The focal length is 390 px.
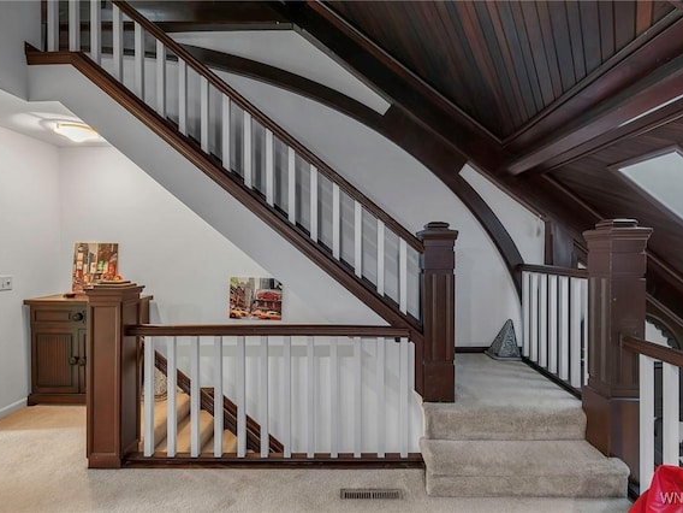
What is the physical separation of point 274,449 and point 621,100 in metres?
3.53

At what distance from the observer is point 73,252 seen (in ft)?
12.8

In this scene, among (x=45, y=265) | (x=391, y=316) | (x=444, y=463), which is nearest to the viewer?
(x=444, y=463)

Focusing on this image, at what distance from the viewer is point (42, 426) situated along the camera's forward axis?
2.98m

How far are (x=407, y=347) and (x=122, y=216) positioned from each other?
3111 mm

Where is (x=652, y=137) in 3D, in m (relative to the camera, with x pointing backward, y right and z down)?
(-2.15, 1.72, -0.65)

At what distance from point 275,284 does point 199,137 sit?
4.89ft

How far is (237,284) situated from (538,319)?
2.73 meters

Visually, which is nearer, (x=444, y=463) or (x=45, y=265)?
(x=444, y=463)

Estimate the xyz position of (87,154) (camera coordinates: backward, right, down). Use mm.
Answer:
(-3865, -2471, -988)

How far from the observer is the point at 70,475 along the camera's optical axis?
2.25 m

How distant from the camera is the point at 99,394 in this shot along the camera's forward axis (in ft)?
7.52

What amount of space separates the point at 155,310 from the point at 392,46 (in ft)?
10.6

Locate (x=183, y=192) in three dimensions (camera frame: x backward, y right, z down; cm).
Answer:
(-272, -108, -44)

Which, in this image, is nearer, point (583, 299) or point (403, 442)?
point (403, 442)

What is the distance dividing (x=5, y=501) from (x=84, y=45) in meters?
3.39

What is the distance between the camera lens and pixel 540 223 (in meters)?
3.56

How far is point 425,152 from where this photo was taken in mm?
3471

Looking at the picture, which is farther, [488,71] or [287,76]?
[287,76]

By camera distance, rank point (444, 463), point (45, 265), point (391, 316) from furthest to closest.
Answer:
1. point (45, 265)
2. point (391, 316)
3. point (444, 463)

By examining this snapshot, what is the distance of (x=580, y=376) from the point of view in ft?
8.61

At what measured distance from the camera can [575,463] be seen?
205cm

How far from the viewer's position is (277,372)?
3.50 m
